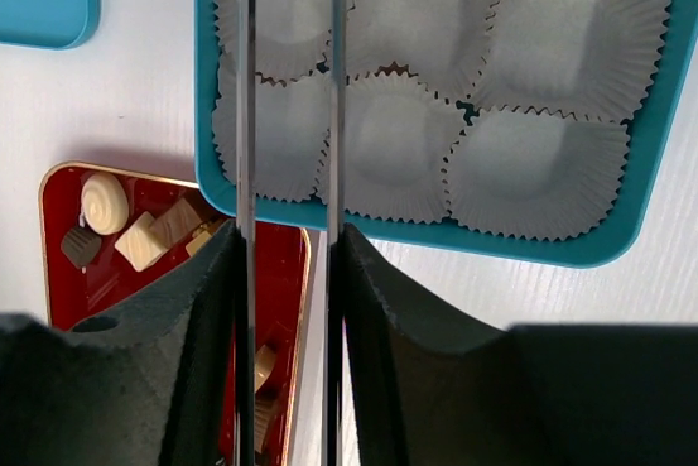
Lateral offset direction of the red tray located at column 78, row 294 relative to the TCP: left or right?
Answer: Left.
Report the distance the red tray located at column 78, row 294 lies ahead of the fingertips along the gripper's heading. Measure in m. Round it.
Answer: About 0.06 metres.
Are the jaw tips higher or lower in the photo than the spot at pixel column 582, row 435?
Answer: Higher.
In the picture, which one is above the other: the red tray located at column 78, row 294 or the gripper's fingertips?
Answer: The gripper's fingertips.
